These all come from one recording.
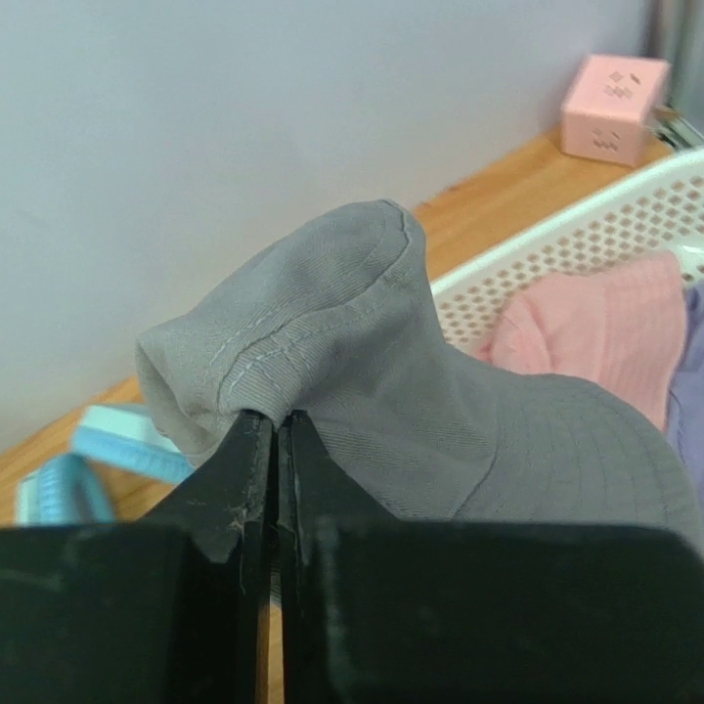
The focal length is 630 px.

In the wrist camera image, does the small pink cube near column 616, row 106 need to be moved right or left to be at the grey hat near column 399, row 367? Left
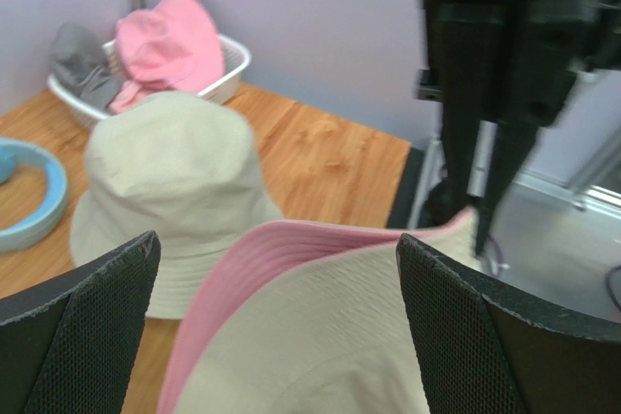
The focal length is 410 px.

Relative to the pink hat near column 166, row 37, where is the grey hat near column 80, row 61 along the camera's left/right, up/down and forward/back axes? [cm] 12.3cm to the left, 7.6cm down, 9.2cm back
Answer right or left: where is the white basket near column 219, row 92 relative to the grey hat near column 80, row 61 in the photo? Right
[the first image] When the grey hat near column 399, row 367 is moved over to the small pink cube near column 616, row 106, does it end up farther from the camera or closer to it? Farther
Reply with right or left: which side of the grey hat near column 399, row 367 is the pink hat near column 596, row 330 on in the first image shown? Right
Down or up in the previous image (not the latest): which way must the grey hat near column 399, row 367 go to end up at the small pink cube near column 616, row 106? Up
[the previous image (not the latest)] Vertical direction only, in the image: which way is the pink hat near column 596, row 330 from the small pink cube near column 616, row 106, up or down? Down
